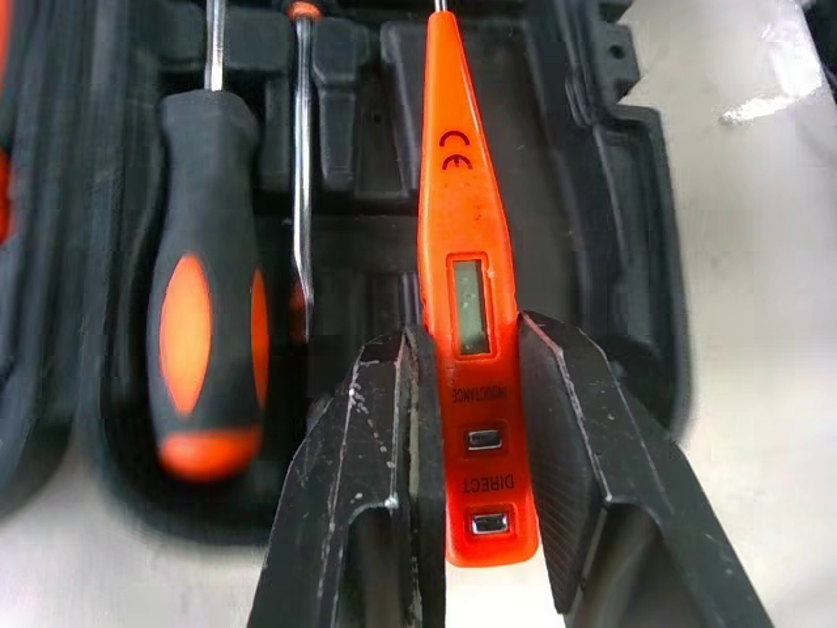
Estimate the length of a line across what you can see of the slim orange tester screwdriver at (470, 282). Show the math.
Actual size: about 1.7 cm
Edges: (421, 287), (512, 278)
Size in the image = sqrt((512 - 421)^2 + (287 - 278)^2) = 91 px
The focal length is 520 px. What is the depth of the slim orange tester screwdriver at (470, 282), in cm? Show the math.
Depth = focal length * actual size / size in the image = 520 * 1.7 / 91 = 9.7 cm
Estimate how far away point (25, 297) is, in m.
0.10
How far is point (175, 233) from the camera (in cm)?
11.2
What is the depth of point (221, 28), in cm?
13.2
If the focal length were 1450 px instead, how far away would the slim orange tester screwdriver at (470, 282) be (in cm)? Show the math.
Depth = focal length * actual size / size in the image = 1450 * 1.7 / 91 = 27.1 cm
